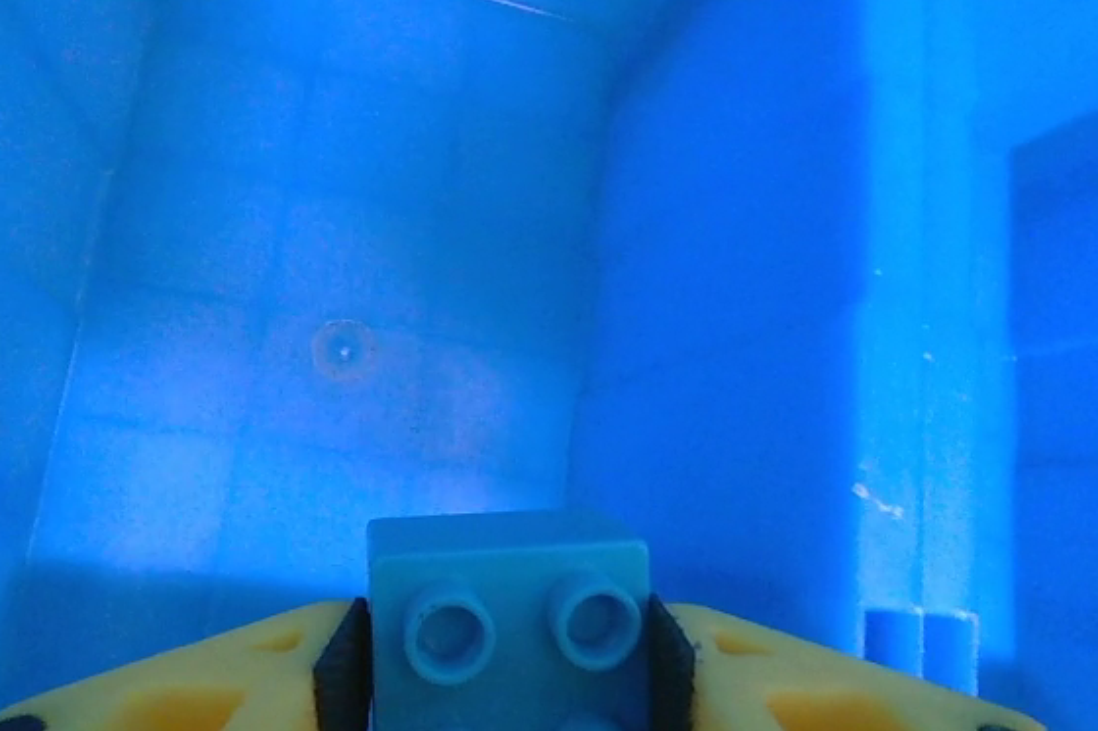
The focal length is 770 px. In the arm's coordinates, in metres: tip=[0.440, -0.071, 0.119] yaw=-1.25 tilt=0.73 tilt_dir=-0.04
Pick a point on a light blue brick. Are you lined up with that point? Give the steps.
Light blue brick: at (506, 667)
Where the gripper would land if it went straight down: (506, 641)
Offset right in the image ~ -0.003 m
Offset up in the image ~ -0.001 m
Image right, in the arm's axes = (cos(yaw), sin(yaw)) = (cos(-1.25), sin(-1.25)) = (0.315, -0.949)
Image up, in the arm's axes = (-sin(yaw), cos(yaw)) = (0.949, 0.315)
Move = offset right * image right + offset up * image up = -0.003 * (0.315, -0.949) + (-0.001) * (0.949, 0.315) = (-0.002, 0.003) m
Target = tip + move = (0.440, -0.071) + (-0.002, 0.003) = (0.438, -0.068) m
Distance to move = sqrt((-0.002)**2 + 0.003**2) = 0.004 m
Lined up (within 0.02 m)? 0.004 < 0.02, so yes
